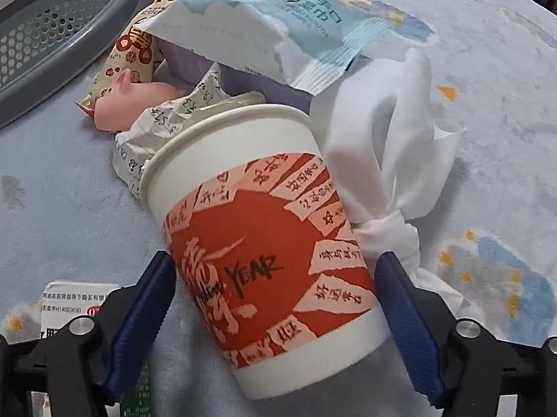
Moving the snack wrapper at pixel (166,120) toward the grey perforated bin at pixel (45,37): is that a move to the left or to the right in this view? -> Left
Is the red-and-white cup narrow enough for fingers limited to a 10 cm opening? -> Yep
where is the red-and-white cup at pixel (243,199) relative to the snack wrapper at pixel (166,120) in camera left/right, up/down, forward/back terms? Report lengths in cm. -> Right by 4.0 cm, down by 3.2 cm, back by 5.3 cm
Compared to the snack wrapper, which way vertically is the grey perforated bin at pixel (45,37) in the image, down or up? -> Up
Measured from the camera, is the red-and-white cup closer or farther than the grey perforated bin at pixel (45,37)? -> Closer
